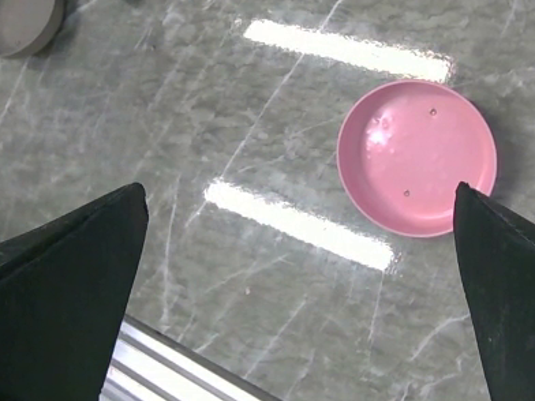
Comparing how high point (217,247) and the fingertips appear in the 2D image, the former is lower.
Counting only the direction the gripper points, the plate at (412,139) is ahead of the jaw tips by 0.166 m.
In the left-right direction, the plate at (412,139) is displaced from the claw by 0.075 m to the right.
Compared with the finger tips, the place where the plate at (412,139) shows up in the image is higher.
